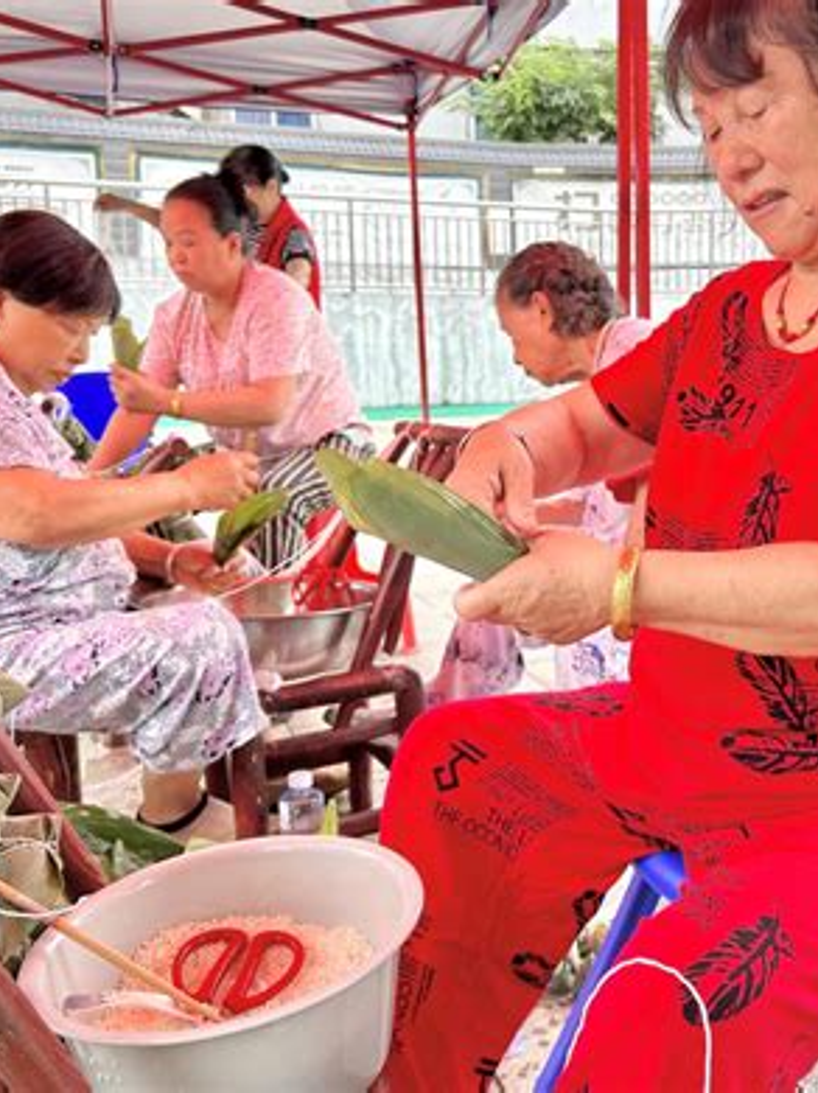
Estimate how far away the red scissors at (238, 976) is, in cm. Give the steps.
Opposite edges: (170, 966), (301, 973)
Real size parallel to the image plane ~ 10.2 cm
Size in the image = sqrt((301 - 170)**2 + (973 - 966)**2) = 131 px
Focal length ~ 1140 px
Distance from the camera = focal length * real size / size in the image = 1140 * 10.2 / 131 = 88.8 cm
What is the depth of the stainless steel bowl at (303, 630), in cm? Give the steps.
Opposite edges: (232, 608), (370, 608)
Real size parallel to the image plane ~ 28.2 cm
Size in the image = 370 - 232 = 138 px
Distance from the camera = focal length * real size / size in the image = 1140 * 28.2 / 138 = 233.0 cm
